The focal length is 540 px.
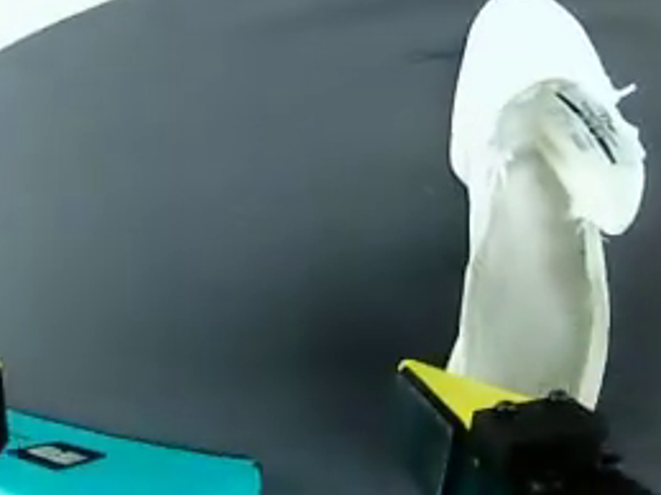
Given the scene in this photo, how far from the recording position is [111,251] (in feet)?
1.382

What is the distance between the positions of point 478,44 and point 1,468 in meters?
0.390

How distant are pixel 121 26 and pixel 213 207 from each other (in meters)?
0.210

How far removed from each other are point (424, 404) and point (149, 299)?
0.346m

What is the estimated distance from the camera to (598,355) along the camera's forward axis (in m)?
0.233

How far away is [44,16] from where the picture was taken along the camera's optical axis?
1.519 metres

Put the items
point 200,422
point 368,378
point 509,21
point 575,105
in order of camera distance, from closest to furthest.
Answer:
point 575,105 → point 509,21 → point 368,378 → point 200,422

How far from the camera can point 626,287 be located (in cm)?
30.6

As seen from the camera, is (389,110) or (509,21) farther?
(389,110)

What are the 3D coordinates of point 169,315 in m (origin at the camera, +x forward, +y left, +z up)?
(0.399, 0.121, -0.053)

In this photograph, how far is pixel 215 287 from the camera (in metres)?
0.390

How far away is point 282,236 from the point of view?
0.378 meters

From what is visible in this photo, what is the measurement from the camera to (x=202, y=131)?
0.404 m

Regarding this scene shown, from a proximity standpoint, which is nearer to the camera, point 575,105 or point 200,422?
point 575,105

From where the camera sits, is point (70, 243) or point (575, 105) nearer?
point (575, 105)

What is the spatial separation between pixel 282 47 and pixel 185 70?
8.8 centimetres

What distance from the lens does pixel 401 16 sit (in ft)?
1.194

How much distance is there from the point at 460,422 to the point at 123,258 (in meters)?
0.379

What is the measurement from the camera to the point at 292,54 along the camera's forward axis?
1.271 ft

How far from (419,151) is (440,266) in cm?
7.6

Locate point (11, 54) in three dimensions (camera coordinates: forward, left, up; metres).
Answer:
(0.494, 0.349, 0.214)

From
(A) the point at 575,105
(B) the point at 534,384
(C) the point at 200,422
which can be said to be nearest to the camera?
(A) the point at 575,105

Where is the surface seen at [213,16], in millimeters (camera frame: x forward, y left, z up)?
(414, 93, 194)
